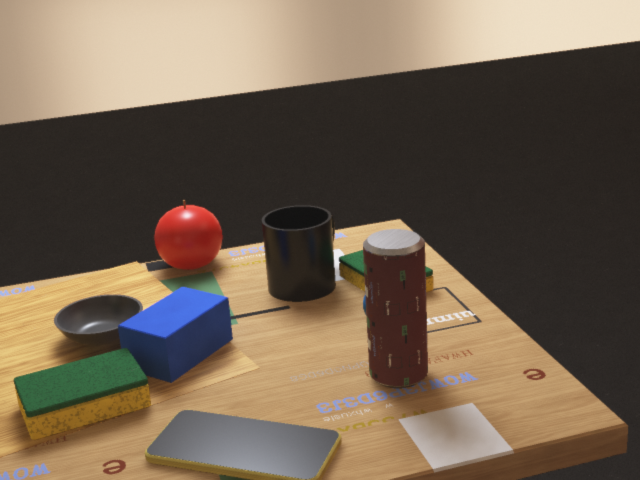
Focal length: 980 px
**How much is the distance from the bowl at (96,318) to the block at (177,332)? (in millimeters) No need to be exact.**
161mm.

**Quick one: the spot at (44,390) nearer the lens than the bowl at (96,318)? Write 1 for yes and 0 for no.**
1

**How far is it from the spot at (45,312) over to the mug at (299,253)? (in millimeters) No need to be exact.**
285mm.

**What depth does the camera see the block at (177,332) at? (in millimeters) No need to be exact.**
892mm.

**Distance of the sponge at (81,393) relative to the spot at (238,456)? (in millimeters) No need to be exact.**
158mm.

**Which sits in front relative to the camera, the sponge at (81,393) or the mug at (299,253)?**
The sponge.

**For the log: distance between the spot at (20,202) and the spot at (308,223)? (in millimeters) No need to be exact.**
3173mm.

